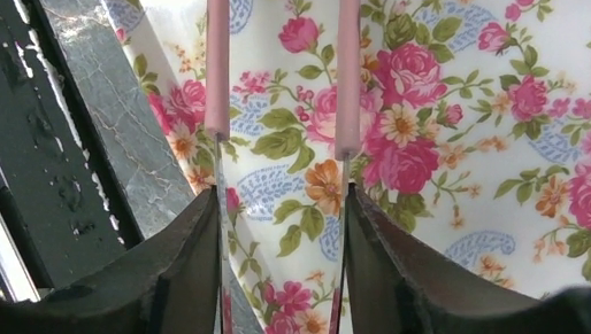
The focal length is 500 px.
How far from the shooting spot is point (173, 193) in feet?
0.718

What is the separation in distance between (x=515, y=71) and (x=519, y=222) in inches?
2.56

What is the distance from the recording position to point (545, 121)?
0.685 ft

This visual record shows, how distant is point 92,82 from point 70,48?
1.6 centimetres

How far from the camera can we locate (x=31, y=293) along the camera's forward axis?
0.227 m

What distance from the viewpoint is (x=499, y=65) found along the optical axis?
20.4 centimetres

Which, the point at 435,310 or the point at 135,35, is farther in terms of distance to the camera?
the point at 135,35

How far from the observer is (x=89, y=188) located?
0.218m

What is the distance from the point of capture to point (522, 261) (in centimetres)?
22.1

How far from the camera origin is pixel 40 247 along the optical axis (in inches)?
8.79

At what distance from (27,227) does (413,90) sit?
0.590ft

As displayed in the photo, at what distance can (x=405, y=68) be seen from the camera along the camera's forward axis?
20.4 cm

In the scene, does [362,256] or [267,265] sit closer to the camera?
[362,256]

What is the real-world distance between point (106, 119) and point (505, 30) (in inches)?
6.75

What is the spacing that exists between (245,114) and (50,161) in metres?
0.089

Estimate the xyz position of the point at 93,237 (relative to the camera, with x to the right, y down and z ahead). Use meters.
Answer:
(-0.090, 0.031, 0.222)

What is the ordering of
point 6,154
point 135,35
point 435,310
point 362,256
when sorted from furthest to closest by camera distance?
1. point 6,154
2. point 135,35
3. point 362,256
4. point 435,310

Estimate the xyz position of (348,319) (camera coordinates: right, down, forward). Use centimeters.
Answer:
(2.4, 6.8, 22.6)

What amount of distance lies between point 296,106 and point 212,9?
69mm

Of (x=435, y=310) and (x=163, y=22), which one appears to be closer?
(x=435, y=310)

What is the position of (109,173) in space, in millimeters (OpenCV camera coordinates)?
(-83, 3, 221)

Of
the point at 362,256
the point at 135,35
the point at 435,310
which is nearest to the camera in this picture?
the point at 435,310

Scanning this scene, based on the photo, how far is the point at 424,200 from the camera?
215 millimetres
